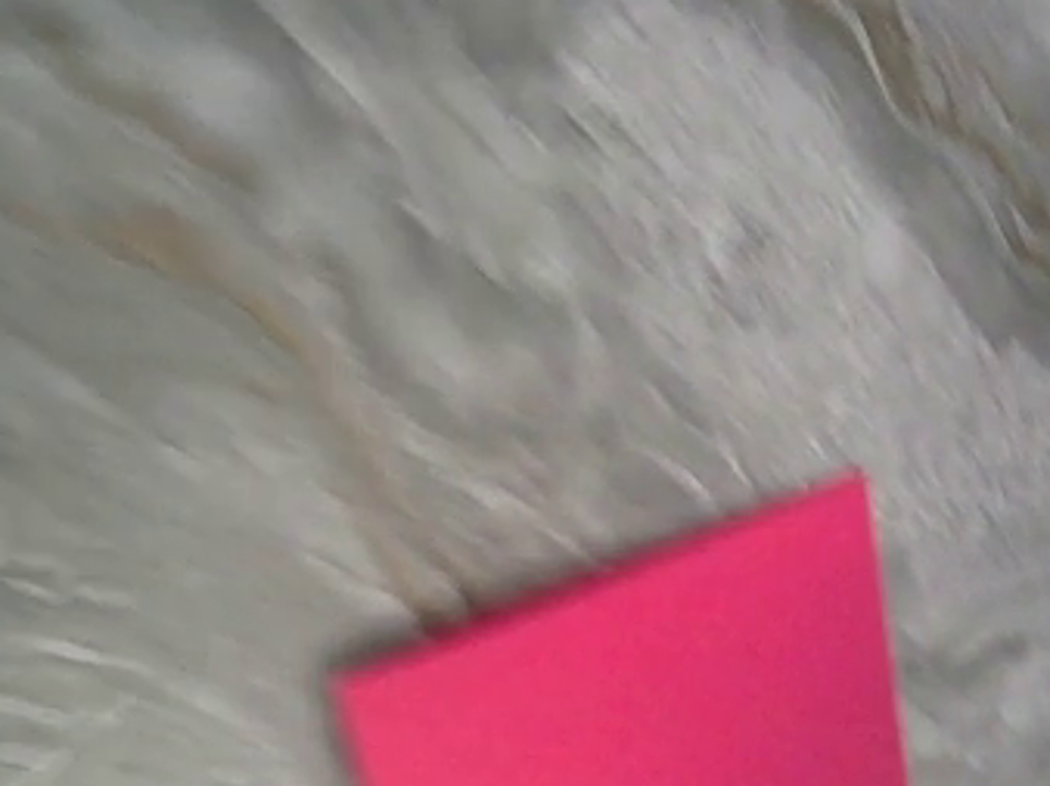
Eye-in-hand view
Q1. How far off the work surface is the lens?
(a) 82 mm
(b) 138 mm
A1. b

